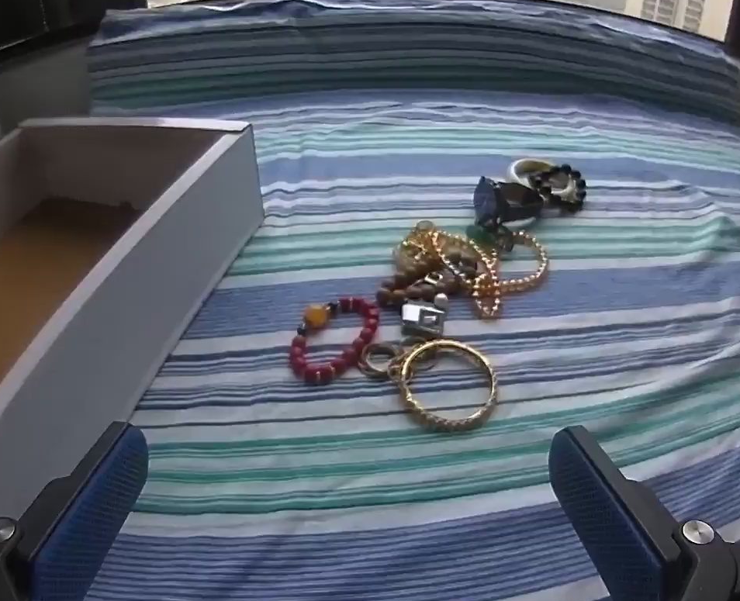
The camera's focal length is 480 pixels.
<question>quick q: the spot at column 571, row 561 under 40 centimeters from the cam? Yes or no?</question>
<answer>Yes.</answer>
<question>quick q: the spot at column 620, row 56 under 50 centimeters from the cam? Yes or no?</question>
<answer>No.</answer>
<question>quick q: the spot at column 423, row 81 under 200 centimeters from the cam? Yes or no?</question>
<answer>Yes.</answer>
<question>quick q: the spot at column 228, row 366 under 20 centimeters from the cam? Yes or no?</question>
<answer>No.</answer>
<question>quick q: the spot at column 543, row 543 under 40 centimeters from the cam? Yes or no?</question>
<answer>Yes.</answer>
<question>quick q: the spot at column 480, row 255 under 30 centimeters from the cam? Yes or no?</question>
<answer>No.</answer>
